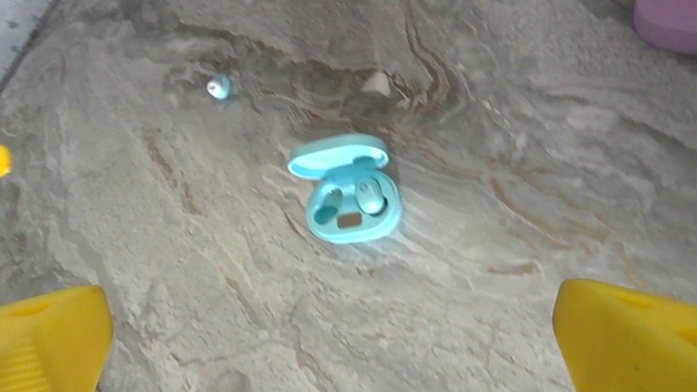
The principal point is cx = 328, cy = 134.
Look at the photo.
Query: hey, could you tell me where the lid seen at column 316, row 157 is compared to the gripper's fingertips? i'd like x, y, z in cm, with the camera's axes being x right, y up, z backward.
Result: -0.8, 2.2, -16.3
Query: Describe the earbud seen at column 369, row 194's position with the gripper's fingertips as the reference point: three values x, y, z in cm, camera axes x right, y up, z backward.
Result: 2.2, 0.1, -16.5
